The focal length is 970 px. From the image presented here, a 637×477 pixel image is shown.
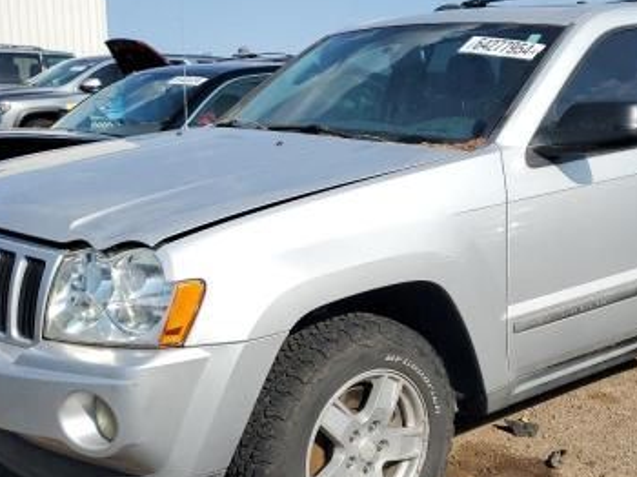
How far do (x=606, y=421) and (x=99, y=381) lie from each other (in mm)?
2639

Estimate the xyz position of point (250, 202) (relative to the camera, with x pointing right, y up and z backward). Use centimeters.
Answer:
(-19, 10, -273)

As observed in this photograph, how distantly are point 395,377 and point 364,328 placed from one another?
205 millimetres

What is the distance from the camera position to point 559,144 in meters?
3.34

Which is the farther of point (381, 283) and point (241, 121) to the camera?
point (241, 121)

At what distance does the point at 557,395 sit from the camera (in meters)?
4.59

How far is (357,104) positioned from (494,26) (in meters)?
0.62

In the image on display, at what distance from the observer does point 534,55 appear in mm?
3579

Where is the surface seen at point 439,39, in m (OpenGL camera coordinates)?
(0.49, 0.80, -3.92)

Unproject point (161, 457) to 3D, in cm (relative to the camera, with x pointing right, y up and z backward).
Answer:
(-41, -57, -250)

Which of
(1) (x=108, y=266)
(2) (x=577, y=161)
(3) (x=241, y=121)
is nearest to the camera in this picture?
(1) (x=108, y=266)

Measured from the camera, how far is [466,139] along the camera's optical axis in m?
3.35

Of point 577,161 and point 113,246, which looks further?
point 577,161

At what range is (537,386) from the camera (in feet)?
11.4

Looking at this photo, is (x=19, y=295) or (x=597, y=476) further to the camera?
(x=597, y=476)

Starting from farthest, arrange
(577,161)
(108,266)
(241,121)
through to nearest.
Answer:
1. (241,121)
2. (577,161)
3. (108,266)

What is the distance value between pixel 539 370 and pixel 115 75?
35.8 feet

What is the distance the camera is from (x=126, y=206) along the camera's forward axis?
2.80 meters

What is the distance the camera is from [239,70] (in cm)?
744

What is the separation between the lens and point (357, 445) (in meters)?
2.95

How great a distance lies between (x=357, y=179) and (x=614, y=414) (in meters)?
2.12

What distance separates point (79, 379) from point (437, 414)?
120 cm

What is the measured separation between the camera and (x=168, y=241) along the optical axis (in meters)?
2.56
